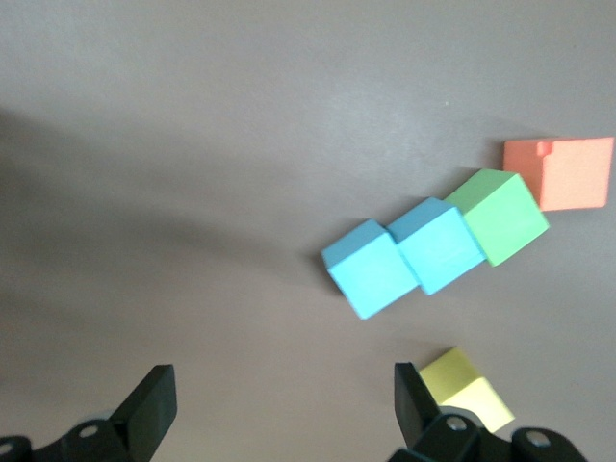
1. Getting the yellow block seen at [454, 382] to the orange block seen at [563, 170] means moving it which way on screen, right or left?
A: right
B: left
A
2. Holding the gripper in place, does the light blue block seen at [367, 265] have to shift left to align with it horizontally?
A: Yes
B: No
A
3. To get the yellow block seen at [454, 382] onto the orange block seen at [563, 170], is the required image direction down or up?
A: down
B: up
B
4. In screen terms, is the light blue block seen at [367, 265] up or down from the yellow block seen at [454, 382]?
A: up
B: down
A
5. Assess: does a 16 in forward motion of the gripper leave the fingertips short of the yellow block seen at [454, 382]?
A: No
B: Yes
A
